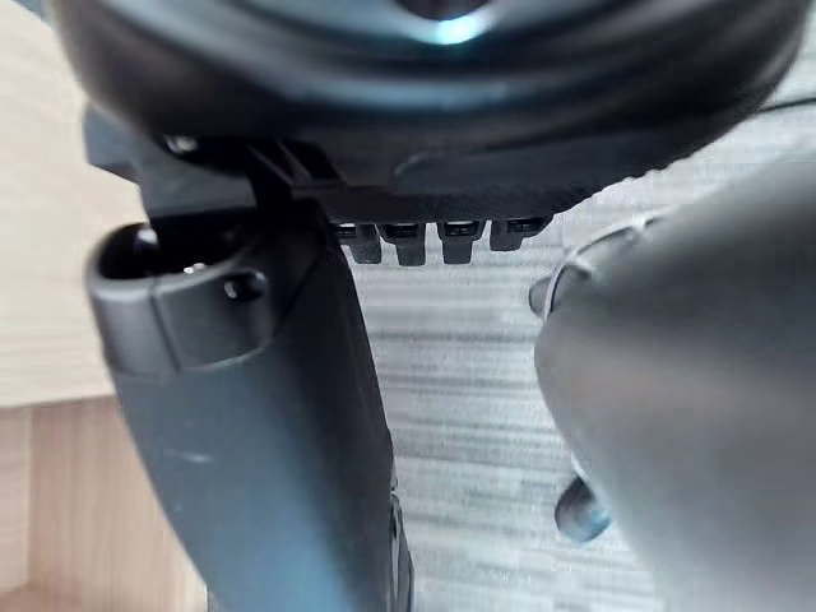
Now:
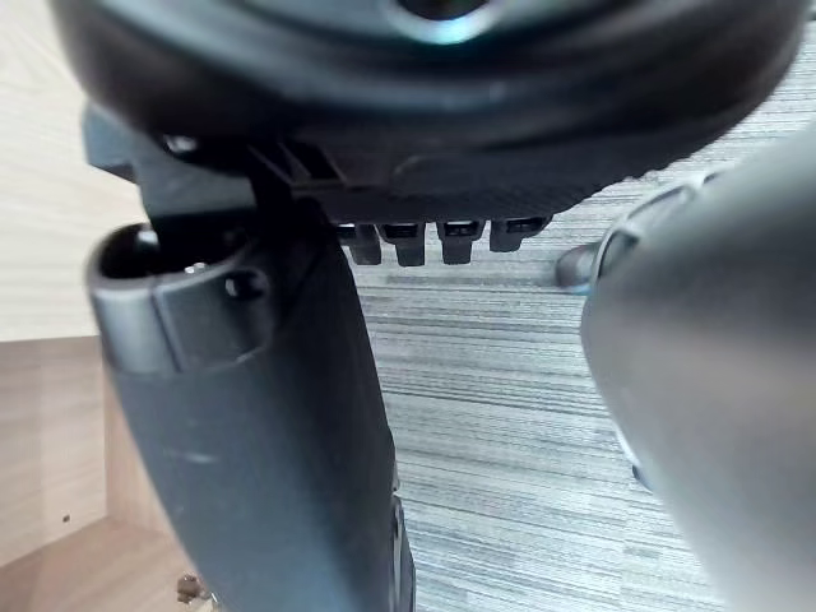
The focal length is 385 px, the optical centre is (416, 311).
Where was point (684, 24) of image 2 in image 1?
on the gripper
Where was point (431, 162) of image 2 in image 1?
on the gripper
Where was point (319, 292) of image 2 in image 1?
on the gripper
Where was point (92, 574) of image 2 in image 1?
out of view
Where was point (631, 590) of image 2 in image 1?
out of view
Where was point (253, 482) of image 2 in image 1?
moved
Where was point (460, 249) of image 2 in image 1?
on the gripper
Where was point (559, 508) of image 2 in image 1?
[488, 563]
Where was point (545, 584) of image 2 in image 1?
out of view
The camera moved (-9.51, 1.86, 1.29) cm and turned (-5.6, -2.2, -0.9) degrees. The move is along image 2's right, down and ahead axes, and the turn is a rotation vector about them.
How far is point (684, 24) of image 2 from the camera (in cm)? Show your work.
Match in image 1: it moves with the camera, so can't triangulate
Estimated depth: about 4.5 cm
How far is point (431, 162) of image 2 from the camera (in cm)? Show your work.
Match in image 1: it moves with the camera, so can't triangulate
Estimated depth: about 6.1 cm
